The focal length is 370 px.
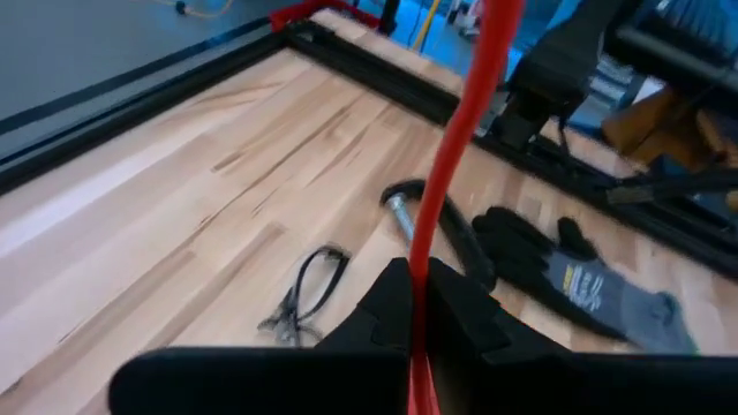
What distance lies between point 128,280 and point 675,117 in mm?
1336

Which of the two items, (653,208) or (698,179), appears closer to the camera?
(698,179)

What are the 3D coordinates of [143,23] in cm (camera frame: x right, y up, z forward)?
(-122.8, 100.6, 198.0)

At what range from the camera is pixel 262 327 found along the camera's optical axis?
0.955ft

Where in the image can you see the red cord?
[453,150]

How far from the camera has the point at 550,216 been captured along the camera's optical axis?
0.47 m

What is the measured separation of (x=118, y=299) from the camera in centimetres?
27.7

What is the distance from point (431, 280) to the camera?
8.7cm

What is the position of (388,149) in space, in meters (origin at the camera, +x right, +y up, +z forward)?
(0.020, 0.079, 0.474)

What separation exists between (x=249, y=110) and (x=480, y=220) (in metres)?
0.30

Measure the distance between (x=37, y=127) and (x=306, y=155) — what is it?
1.53m

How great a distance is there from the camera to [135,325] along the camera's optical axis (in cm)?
26.9

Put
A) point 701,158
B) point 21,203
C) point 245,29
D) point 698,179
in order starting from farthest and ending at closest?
point 245,29 > point 701,158 > point 698,179 > point 21,203

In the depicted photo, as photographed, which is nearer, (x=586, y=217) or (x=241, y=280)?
(x=241, y=280)

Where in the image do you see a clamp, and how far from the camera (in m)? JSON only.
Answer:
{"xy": [403, 213], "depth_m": 0.393}

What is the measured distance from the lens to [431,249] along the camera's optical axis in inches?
15.26

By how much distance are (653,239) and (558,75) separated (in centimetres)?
26.2

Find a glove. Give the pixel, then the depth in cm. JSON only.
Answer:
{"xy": [577, 277], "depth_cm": 39.0}

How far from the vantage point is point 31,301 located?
0.26 metres

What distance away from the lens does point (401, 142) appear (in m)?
0.49
